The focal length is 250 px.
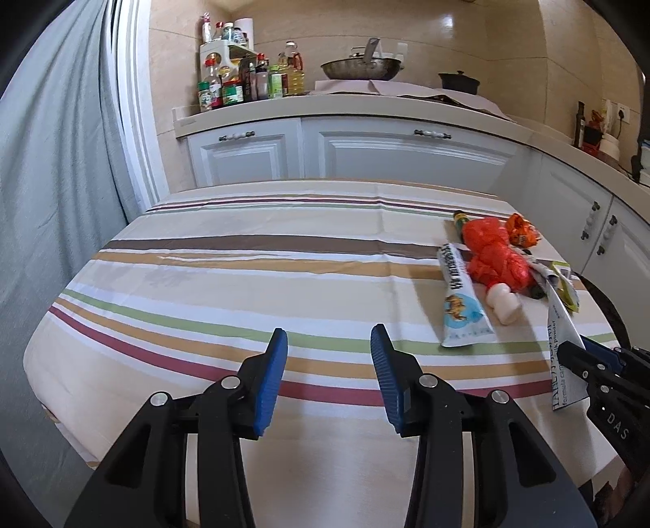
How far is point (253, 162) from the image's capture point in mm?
708

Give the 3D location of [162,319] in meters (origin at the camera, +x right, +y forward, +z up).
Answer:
(-0.156, 0.194, -0.044)

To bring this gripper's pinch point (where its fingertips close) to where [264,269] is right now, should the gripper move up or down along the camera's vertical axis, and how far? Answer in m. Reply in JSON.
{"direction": "up", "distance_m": 0.038}

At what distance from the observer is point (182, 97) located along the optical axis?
0.59 metres

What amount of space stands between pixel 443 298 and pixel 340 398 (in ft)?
0.43

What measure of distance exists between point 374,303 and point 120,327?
25.3 cm

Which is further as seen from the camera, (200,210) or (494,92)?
(494,92)

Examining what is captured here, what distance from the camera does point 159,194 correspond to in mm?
590

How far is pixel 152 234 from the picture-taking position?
332mm

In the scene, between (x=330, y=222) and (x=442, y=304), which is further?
(x=330, y=222)

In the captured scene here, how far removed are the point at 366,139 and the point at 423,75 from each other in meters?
0.73

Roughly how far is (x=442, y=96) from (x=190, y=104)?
86.6cm

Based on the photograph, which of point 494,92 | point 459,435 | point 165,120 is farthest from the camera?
point 494,92

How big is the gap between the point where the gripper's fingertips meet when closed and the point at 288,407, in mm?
56

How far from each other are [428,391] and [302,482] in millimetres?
94

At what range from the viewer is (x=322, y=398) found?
14.4 centimetres

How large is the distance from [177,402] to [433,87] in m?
1.43

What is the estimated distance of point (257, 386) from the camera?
0.256ft

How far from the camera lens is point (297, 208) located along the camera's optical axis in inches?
14.22

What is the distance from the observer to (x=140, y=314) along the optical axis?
0.20m

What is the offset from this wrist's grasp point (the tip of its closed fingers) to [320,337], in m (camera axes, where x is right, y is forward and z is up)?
(-0.005, 0.052, -0.014)

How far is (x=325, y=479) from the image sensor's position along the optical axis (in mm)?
102

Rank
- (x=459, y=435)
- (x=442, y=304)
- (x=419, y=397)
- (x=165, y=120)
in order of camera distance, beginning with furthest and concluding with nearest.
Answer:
(x=165, y=120) > (x=442, y=304) > (x=419, y=397) > (x=459, y=435)

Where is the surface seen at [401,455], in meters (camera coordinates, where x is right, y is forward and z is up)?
(0.042, 0.110, -0.105)

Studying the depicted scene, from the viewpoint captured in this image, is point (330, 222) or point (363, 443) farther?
point (330, 222)

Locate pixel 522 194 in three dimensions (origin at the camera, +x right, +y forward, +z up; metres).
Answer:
(0.734, 0.695, 0.296)

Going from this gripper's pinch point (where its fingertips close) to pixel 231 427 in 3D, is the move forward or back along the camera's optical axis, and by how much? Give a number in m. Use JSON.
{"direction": "back", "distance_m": 0.073}
